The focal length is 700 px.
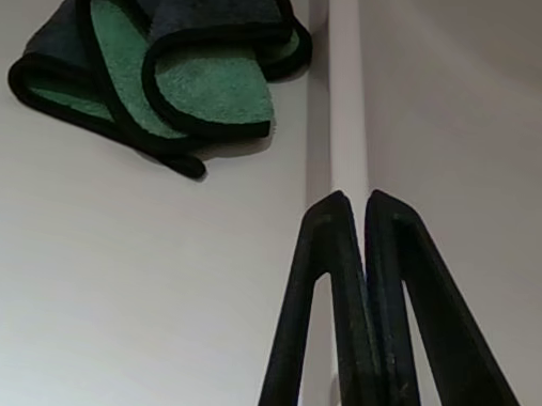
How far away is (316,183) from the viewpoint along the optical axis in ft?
1.056

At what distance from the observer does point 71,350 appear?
0.293 meters

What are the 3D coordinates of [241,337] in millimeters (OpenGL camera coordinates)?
(-13, -59, -303)

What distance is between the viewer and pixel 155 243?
329 millimetres

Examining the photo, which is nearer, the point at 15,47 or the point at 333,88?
the point at 333,88

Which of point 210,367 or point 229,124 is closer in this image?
point 210,367

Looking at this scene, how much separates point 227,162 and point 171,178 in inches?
1.19

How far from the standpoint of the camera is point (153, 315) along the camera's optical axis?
306 millimetres

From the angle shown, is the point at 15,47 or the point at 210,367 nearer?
the point at 210,367

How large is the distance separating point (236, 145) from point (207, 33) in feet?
0.193

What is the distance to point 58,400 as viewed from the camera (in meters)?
0.279

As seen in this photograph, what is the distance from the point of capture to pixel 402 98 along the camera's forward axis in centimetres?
43.1

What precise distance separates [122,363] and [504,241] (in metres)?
0.231

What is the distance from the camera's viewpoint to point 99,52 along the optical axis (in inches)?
14.41

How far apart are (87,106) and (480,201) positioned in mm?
233

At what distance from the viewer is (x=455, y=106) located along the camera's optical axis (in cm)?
45.7

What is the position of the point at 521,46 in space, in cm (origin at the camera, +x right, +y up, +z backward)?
(17.0, 10.6, -47.1)

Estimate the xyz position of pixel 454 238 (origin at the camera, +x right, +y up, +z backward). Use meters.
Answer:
(0.105, -0.021, -0.391)

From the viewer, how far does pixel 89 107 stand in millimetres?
368

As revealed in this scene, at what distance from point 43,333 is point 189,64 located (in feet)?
0.501
